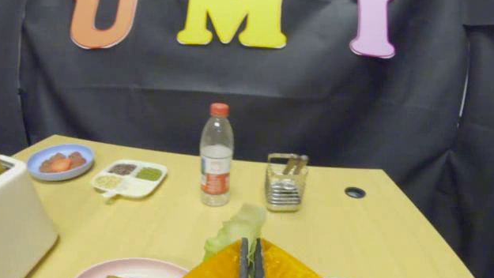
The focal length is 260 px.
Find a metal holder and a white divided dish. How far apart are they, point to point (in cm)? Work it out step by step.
Metal holder: at (287, 185), depth ≈ 50.9 cm
White divided dish: at (130, 179), depth ≈ 54.5 cm
Offset across the image ≈ 36.8 cm
Depth offset = 54.5 - 50.9 = 3.6 cm
Total distance = √(offset across the image² + depth offset²) = √(36.8² + 3.6²) = 37.0 cm
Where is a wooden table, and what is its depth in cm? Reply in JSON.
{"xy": [382, 252], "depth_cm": 38.0}
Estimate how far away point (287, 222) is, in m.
0.472
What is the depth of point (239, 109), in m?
0.842
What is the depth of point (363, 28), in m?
0.755
